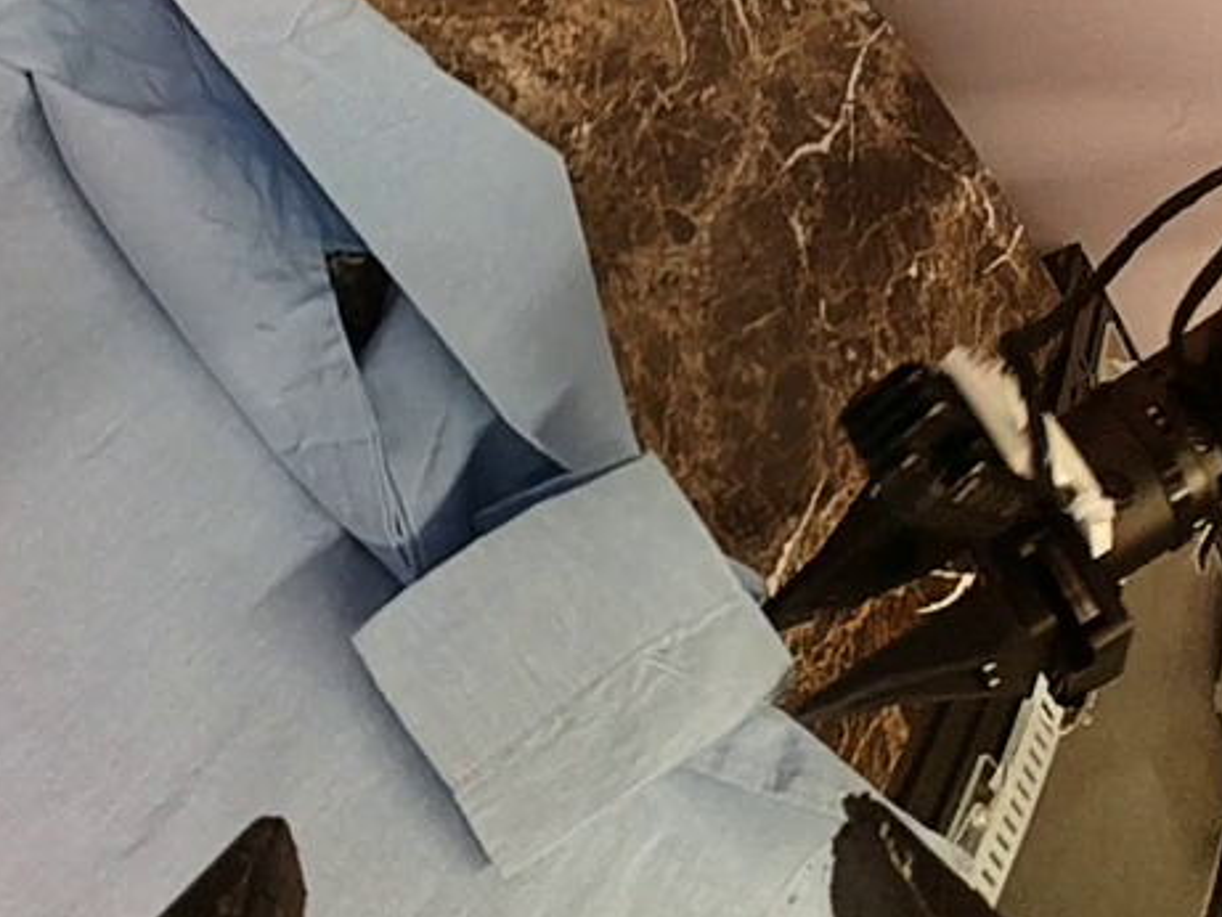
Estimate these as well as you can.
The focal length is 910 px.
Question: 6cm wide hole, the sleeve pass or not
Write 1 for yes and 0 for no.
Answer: 0

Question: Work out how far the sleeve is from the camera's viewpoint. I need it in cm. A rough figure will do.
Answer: 24

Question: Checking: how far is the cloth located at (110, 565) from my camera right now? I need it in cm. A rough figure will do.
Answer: 22

